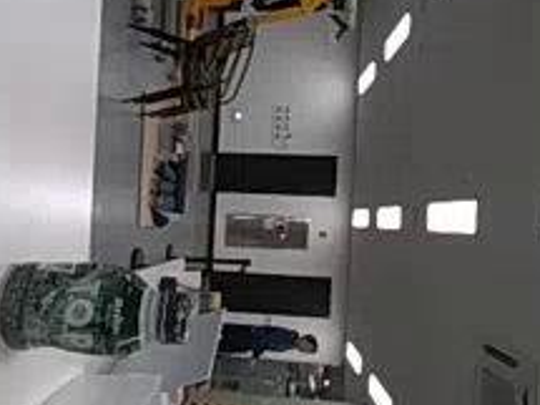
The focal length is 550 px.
**The spot at pixel column 493, row 18 vs the spot at pixel column 162, row 330: how much deeper into the scene is the first in m? Digits only.**
4.15

**The spot at pixel column 440, row 381 vs the spot at pixel column 6, row 393: how much deeper into the scene is the first in m? Digits only.**
4.61

**What distance is the spot at pixel column 496, row 6 from the camera at in m? Digits only.**
4.51

